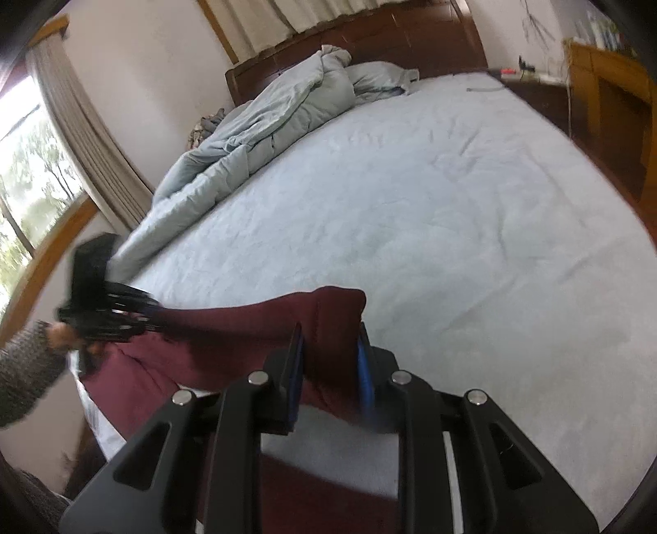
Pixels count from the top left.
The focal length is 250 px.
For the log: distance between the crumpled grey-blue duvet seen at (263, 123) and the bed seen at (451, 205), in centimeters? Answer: Approximately 85.8 cm
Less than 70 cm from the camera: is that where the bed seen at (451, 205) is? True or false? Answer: True
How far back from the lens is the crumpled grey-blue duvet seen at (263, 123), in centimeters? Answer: Approximately 87.8 cm
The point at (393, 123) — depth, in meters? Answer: Approximately 0.687 m
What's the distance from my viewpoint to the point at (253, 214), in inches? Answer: Approximately 26.1 in
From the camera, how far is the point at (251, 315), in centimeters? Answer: Approximately 15.8 cm
